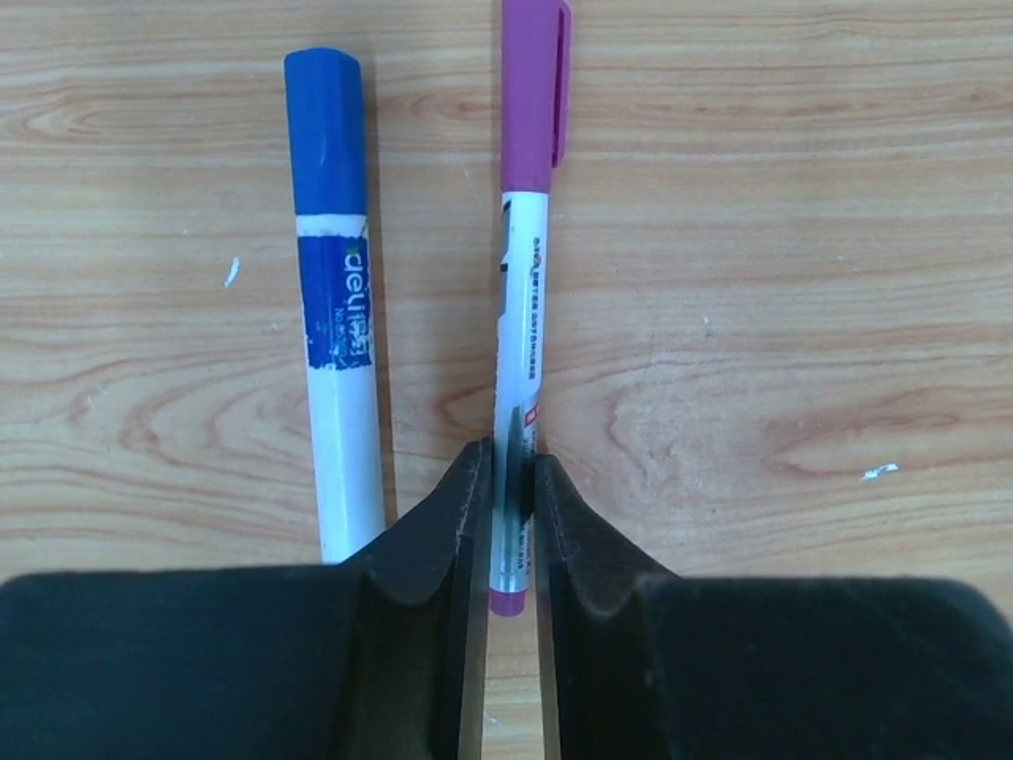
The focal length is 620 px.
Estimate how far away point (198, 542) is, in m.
0.154
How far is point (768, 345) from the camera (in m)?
0.148
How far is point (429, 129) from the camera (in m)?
0.136
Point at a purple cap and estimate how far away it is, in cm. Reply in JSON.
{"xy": [540, 106], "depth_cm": 12.8}
